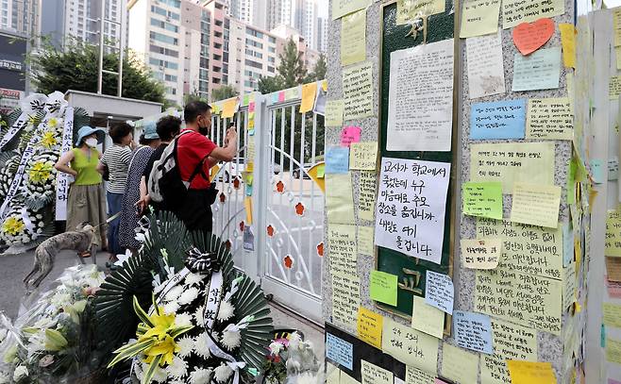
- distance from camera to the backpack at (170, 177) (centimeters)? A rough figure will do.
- 316 centimeters
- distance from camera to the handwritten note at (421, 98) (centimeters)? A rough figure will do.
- 140 centimeters
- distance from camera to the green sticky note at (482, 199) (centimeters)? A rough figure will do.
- 128 centimeters
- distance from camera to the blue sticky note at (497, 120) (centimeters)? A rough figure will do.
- 126 centimeters
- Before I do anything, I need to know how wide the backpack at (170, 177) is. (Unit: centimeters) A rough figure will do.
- 25 centimeters
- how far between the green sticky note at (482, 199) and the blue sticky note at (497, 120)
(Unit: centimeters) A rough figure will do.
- 19 centimeters
